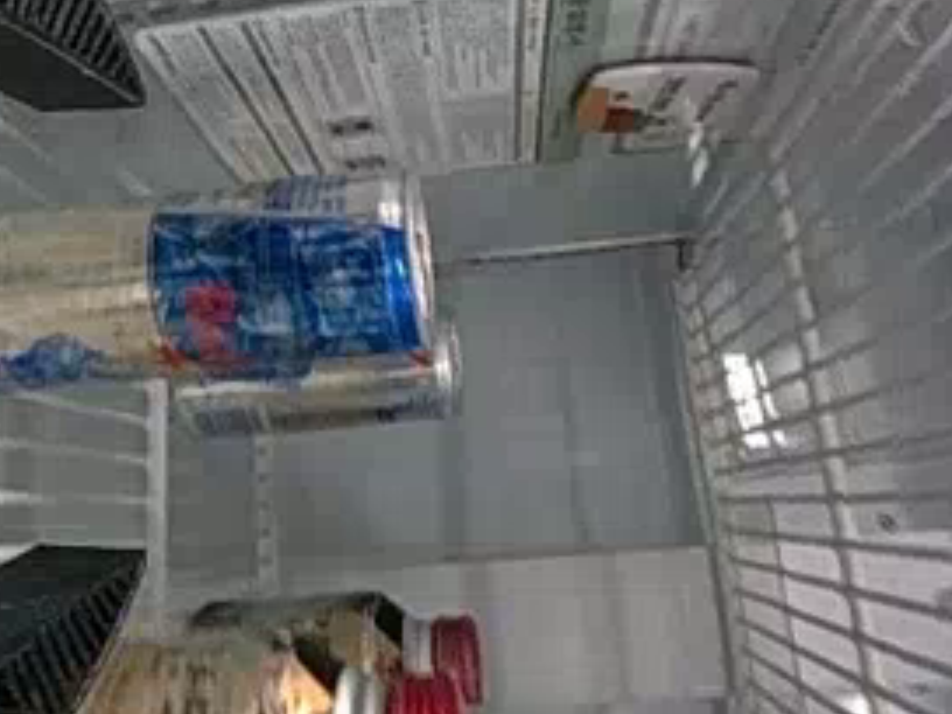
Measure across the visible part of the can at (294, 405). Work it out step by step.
True size ≈ 12.8 cm
Endpoints: (189, 431), (458, 367)
Apparent size = √((458 - 189)² + (431 - 367)²) = 277 px
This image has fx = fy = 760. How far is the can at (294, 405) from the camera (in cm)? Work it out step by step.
Distance = focal length · true size / apparent size = 760 · 12.8 / 277 = 35.1 cm
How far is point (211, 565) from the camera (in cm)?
42.0
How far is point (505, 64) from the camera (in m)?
0.284
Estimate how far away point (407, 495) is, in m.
0.497
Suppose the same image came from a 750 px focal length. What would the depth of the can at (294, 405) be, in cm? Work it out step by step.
Distance = focal length · true size / apparent size = 750 · 12.8 / 277 = 34.7 cm
